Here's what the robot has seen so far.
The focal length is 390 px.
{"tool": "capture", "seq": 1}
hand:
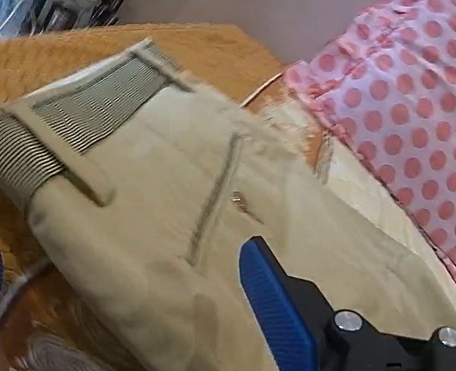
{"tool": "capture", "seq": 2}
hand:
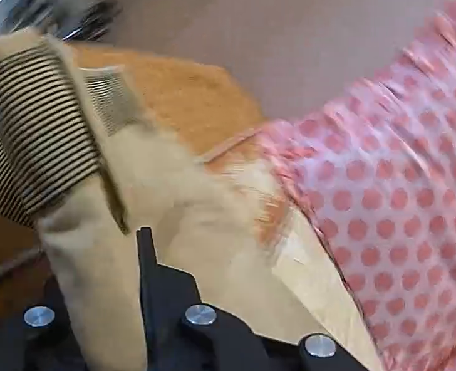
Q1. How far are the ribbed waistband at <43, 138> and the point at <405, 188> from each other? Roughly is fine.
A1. Around 50 centimeters.

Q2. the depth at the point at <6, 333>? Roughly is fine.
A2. That's 6 centimeters.

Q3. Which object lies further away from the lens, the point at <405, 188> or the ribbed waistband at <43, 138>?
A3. The point at <405, 188> lies farther out.

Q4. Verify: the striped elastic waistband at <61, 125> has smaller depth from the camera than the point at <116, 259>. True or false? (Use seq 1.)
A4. false

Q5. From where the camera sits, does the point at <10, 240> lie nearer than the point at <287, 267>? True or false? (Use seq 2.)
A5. true

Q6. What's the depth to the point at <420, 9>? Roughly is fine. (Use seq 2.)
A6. The point at <420, 9> sits about 54 centimeters away.

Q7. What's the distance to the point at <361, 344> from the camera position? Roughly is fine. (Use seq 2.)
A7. The depth is 45 centimeters.

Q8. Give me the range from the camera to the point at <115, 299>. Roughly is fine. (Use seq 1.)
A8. The point at <115, 299> sits about 11 centimeters away.

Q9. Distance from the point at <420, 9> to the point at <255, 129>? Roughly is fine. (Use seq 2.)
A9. Straight line: 36 centimeters.

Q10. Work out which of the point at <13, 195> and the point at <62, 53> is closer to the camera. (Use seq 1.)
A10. the point at <13, 195>

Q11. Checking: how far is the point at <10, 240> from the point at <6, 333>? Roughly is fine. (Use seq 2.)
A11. Approximately 8 centimeters.

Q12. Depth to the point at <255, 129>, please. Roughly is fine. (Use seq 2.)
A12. Looks like 51 centimeters.

